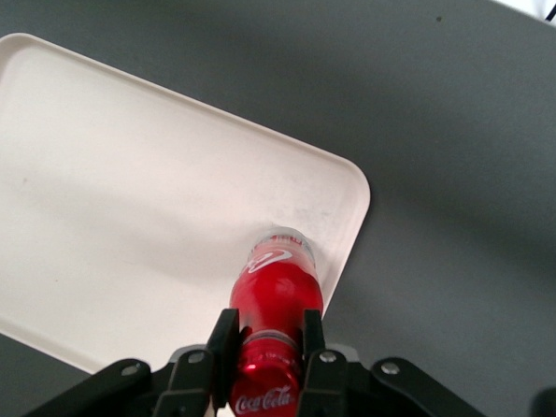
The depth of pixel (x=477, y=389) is 12 inches.
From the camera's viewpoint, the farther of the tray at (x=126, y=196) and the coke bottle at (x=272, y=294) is the tray.
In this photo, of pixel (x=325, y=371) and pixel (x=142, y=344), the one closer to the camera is pixel (x=325, y=371).
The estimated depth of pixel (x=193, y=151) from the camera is 13 inches.
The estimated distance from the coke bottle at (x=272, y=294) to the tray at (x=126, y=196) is 9 inches.
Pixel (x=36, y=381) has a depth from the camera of 14 inches.
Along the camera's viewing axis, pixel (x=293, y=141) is 13 inches out.
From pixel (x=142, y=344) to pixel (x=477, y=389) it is 12 inches.
